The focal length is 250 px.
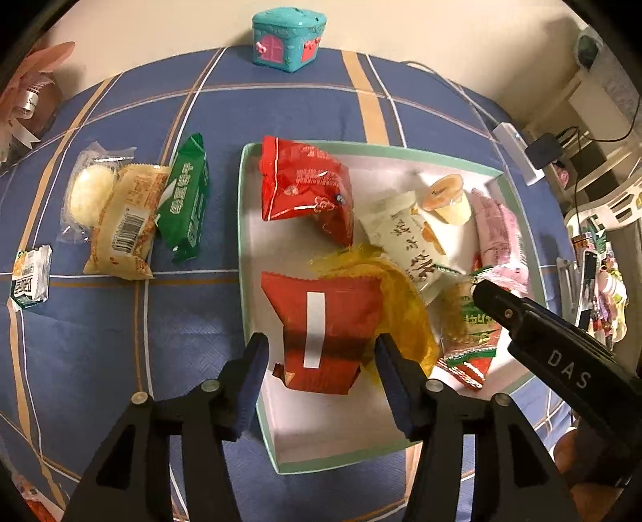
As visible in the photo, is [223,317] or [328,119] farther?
[328,119]

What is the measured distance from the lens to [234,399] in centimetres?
7.0

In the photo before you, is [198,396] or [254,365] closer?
[198,396]

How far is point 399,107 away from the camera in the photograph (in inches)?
9.77

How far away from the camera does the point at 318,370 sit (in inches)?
5.02

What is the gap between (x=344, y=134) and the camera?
218 mm

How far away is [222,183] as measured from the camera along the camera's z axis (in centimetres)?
18.4

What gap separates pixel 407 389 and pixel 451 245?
0.176 meters

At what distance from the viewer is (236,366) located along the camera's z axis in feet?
0.288

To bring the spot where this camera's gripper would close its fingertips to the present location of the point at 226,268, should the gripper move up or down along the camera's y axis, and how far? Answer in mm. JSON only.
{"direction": "up", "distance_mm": 40}

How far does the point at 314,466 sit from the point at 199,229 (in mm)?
179

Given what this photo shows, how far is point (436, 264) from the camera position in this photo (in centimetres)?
17.4

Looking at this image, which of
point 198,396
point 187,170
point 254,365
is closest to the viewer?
point 198,396

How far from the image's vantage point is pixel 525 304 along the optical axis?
9.7cm

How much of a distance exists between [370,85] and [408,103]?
0.187ft

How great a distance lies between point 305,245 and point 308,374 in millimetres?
93

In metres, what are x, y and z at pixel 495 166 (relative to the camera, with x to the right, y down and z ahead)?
(0.257, -0.159, 0.265)

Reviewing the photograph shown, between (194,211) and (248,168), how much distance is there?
61mm

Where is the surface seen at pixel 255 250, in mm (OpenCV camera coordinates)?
(-47, -18, 174)

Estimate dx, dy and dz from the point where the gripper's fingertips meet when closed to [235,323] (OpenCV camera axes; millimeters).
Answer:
(-58, -2, 31)

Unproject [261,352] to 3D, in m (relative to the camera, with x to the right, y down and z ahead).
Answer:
(-0.026, 0.034, 0.103)

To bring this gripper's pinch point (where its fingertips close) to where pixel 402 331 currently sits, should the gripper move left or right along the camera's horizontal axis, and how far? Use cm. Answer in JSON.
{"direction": "right", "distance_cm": 4.6}

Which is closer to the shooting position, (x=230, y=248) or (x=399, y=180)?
(x=230, y=248)

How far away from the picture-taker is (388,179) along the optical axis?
0.694 ft

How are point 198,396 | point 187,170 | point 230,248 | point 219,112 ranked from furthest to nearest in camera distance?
point 219,112, point 230,248, point 187,170, point 198,396

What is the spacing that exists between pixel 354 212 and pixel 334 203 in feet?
0.122

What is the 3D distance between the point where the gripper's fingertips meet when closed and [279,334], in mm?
43
